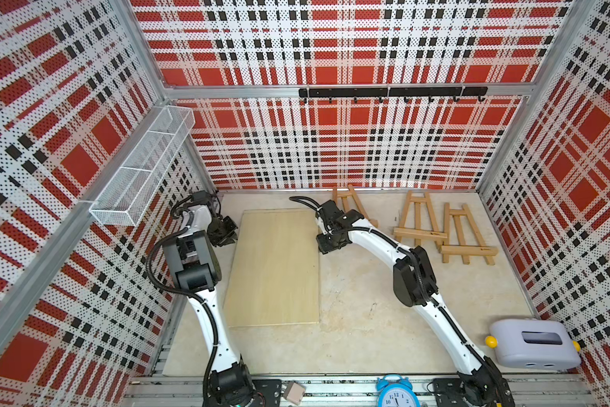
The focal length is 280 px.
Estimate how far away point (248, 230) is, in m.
1.094
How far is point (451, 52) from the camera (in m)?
0.839
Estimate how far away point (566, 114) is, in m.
0.821
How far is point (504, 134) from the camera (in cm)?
105.2
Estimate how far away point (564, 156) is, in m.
0.823
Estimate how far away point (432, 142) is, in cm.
110.8
